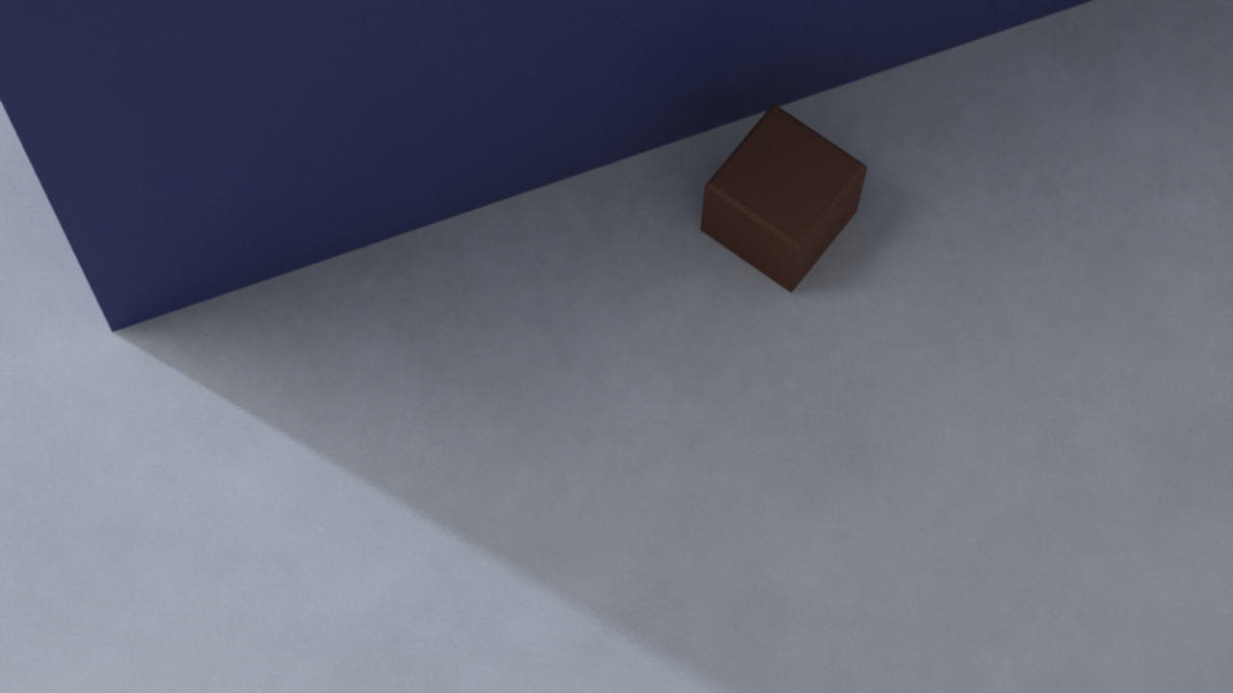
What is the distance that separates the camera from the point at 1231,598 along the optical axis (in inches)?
27.02

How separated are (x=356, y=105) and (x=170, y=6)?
0.084 metres

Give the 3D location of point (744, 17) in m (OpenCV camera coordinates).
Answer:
(0.035, -0.090, 0.679)

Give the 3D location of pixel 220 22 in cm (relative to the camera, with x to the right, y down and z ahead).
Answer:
(-9.3, -7.6, 58.2)

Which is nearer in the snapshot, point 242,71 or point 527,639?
point 242,71

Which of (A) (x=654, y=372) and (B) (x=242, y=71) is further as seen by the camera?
(A) (x=654, y=372)

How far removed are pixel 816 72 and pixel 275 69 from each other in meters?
0.185

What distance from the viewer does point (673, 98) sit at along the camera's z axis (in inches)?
27.92

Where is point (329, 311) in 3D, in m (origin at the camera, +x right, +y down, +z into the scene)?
(-0.082, -0.010, 0.715)

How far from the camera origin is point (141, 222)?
0.658 meters

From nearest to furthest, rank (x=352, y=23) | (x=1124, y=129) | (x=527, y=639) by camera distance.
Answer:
(x=352, y=23) < (x=527, y=639) < (x=1124, y=129)

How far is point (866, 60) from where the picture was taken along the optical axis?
0.734 metres

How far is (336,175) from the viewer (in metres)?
0.675

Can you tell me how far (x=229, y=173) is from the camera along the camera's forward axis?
65.2cm

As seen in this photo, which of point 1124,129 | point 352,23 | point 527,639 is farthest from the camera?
point 1124,129

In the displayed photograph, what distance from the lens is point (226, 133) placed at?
63.1cm

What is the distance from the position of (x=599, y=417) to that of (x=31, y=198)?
179 mm

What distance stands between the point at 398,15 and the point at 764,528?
18.2cm

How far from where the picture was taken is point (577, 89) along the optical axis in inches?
26.82

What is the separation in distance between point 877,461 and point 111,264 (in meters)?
0.218

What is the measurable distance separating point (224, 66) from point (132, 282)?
4.23 inches

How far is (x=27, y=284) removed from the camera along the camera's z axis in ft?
2.354
